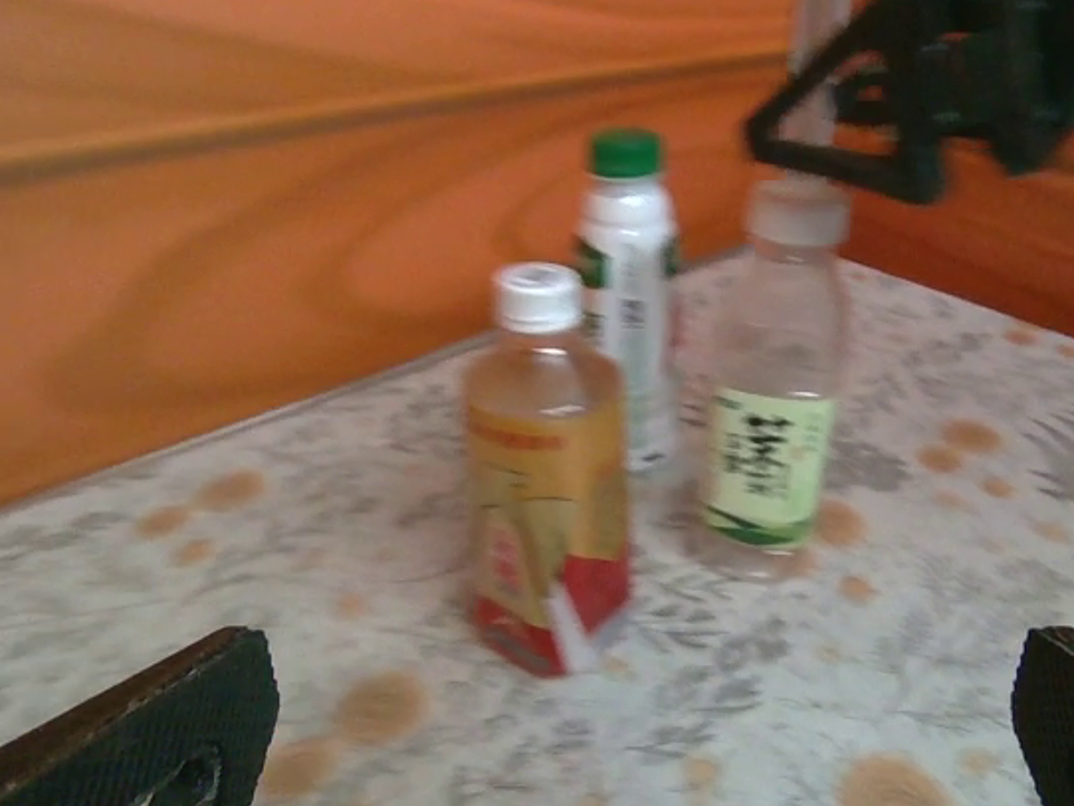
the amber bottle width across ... 6 cm.
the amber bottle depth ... 30 cm.
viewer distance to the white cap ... 28 cm.
